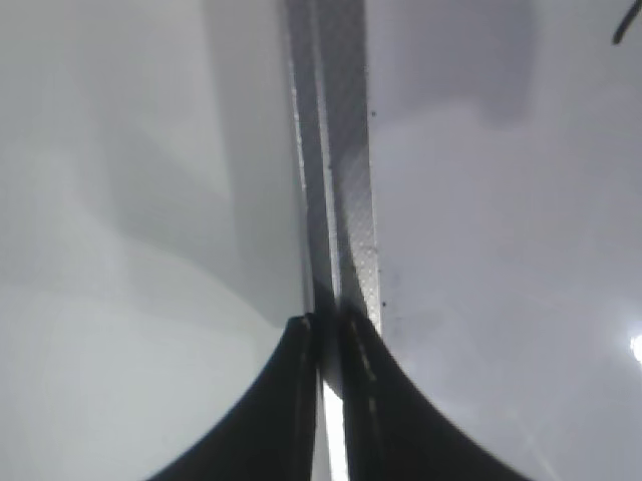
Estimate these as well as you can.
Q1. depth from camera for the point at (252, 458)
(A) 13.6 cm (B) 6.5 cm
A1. B

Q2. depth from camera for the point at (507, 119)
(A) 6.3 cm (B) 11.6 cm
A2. B

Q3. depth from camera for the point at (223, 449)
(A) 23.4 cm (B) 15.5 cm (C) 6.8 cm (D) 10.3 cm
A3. C

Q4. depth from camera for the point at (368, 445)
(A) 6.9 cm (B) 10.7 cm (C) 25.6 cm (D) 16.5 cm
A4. A

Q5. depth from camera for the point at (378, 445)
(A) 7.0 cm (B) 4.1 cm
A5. A

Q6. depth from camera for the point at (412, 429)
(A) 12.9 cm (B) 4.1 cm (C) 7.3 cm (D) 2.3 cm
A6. C

